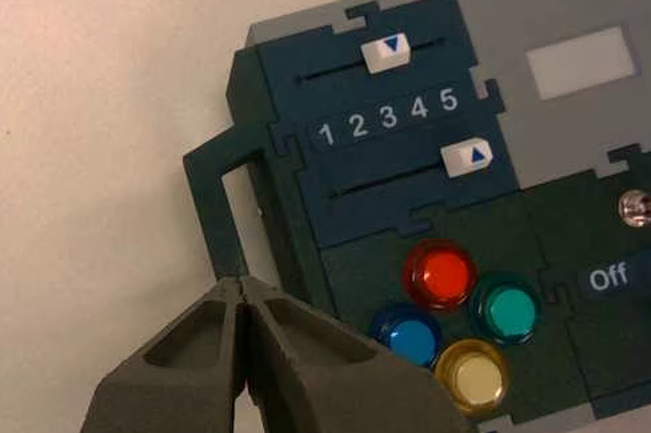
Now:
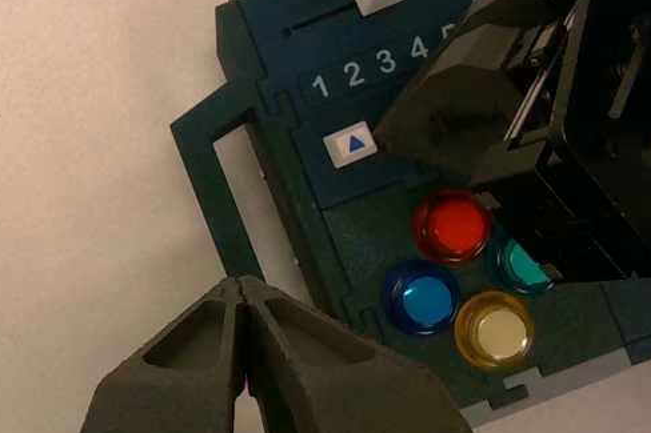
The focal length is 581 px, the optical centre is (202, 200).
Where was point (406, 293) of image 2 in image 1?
[392, 335]
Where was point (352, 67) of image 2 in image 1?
[357, 119]
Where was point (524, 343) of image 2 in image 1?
[499, 391]
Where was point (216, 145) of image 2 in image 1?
[224, 179]
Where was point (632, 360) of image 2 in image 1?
[597, 415]
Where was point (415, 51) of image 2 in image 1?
[415, 110]
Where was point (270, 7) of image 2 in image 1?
[285, 57]
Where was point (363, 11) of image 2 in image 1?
[371, 69]
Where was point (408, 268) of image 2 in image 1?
[396, 311]
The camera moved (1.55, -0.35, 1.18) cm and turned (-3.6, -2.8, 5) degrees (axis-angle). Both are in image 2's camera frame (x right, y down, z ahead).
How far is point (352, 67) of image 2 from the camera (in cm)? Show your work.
Same point in image 1: (357, 119)
Lens distortion: small
With the camera's turn undone = (357, 119) rotated by (3.6, 2.8, -5) degrees = (380, 65)
Disparity in x = 380 - 352 = 28 px
Pixels from centre = 380 - 202 = 178 px
Depth = (focal length × move right - pixels from centre × move ahead) / disparity = (581 × 1.55 - 178 × 1.18) / 28 = (900.55 - 210.04) / 28 = 690.51 / 28 = 24.7 cm
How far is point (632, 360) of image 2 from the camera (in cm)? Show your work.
Same point in image 1: (597, 415)
Lens distortion: small
With the camera's turn undone = (597, 415) rotated by (3.6, 2.8, -5) degrees = (648, 345)
Disparity in x = 648 - 632 = 16 px
Pixels from centre = 648 - 202 = 446 px
Depth = (focal length × move right - pixels from centre × move ahead) / disparity = (581 × 1.55 - 446 × 1.18) / 16 = (900.55 - 526.28) / 16 = 374.27 / 16 = 23.4 cm
